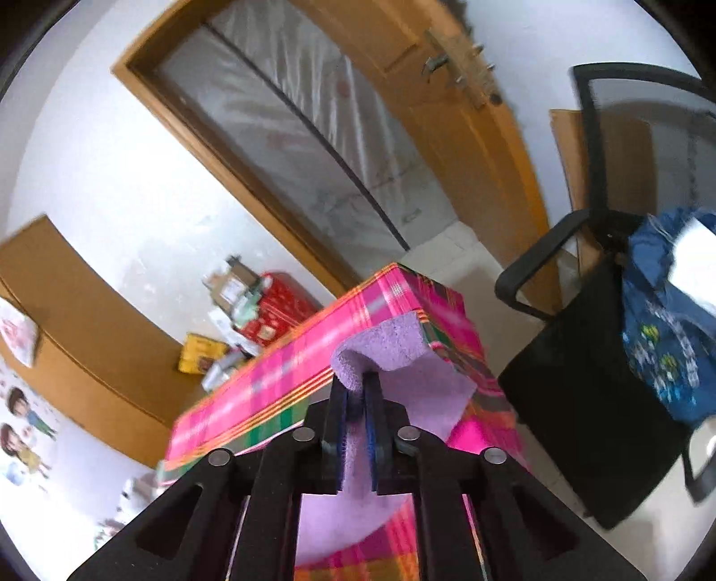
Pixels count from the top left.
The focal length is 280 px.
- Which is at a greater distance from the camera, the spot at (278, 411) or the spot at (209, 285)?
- the spot at (209, 285)
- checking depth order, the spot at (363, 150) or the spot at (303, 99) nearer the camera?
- the spot at (303, 99)
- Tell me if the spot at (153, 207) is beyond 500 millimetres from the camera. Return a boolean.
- true
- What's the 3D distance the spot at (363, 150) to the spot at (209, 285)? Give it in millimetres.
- 1065 millimetres
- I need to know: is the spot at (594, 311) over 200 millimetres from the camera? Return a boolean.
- true
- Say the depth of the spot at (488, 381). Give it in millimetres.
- 371 millimetres
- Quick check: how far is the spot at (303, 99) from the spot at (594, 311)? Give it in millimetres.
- 1488 millimetres
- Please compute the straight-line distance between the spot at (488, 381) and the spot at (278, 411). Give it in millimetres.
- 331 millimetres
